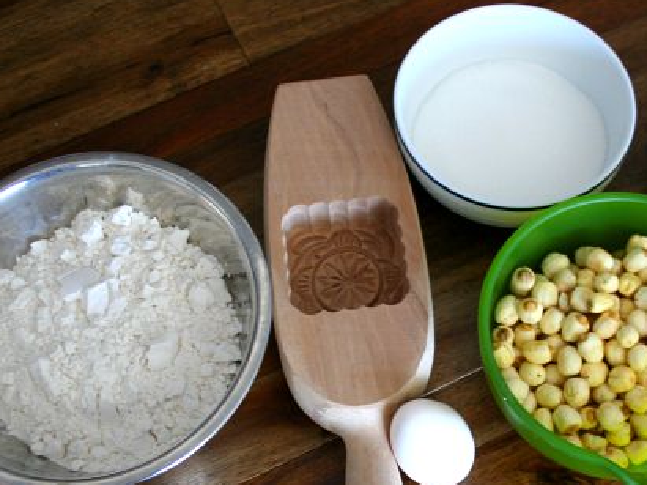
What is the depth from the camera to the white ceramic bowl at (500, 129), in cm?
88.7
